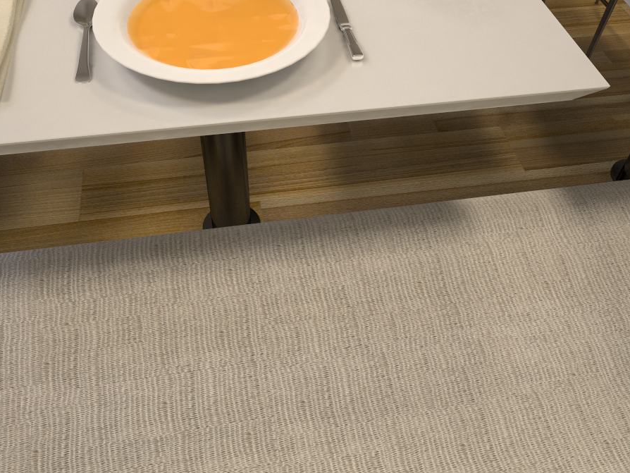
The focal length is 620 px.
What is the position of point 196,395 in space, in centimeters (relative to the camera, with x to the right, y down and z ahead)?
(-16, 21, 84)

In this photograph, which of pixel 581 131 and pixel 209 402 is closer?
pixel 209 402

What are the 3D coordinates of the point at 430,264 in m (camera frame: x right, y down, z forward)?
(0.17, 0.04, 0.95)

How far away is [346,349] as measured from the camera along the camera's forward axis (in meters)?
0.88

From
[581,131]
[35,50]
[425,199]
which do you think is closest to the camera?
[35,50]

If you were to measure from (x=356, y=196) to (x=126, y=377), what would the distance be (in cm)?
99

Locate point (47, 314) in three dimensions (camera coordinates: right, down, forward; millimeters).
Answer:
(-369, 108, 869)

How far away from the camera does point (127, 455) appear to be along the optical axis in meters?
0.80

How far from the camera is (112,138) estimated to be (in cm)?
74

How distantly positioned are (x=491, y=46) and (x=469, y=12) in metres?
0.09

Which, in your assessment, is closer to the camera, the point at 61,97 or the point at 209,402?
the point at 61,97

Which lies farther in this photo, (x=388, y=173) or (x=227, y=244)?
(x=388, y=173)

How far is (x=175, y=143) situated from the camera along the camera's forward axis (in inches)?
71.5

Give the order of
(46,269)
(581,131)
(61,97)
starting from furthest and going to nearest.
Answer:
1. (581,131)
2. (46,269)
3. (61,97)

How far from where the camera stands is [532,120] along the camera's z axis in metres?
1.93

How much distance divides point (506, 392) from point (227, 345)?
0.39 m

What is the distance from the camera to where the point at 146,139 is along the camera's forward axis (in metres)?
0.77

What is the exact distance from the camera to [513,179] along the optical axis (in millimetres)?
1769

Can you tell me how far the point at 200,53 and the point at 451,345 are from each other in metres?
0.53

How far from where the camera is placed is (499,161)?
1815mm

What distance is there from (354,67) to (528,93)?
23cm

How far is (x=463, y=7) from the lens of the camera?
0.93 m

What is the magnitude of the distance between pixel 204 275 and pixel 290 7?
41 cm
